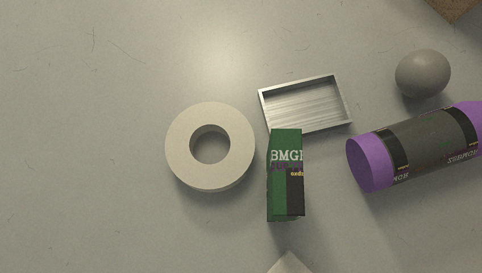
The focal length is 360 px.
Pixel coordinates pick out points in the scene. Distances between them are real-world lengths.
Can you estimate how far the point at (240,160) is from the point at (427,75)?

roughly 15.2 centimetres

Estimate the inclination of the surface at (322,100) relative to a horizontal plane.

roughly 0 degrees

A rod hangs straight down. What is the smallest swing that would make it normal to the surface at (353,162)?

roughly 90 degrees

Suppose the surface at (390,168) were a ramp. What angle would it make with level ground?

roughly 29 degrees

